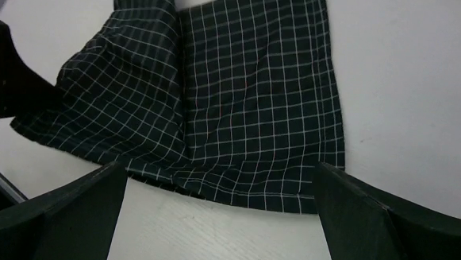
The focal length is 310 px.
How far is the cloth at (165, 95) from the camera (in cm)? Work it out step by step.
Physical size ≈ 34.0 cm
Endpoints: (64, 98), (336, 91)
Size in the image = √((336 - 64)² + (98 - 91)²) = 272 px
Depth = focal length · physical size / size in the image = 310 · 34.0 / 272 = 38.8 cm
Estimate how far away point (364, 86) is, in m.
0.338
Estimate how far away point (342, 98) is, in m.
0.344
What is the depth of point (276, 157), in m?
0.352
